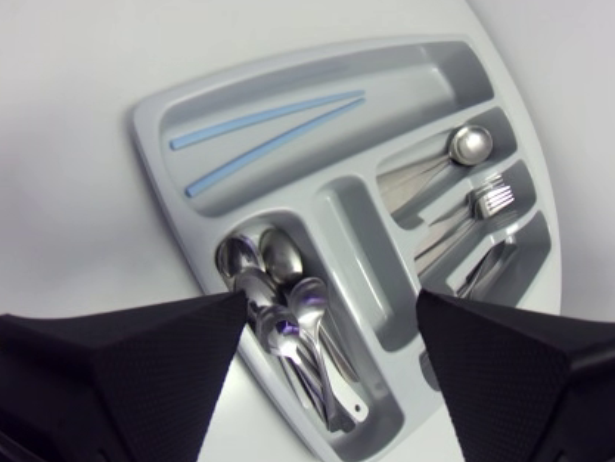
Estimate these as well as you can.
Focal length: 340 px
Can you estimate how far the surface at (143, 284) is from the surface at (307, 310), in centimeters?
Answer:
about 10.2 centimetres
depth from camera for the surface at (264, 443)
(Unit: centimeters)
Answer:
about 20.2 centimetres
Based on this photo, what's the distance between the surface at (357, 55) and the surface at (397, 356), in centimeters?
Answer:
about 22.5 centimetres
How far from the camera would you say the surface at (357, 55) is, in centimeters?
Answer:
about 23.4 centimetres
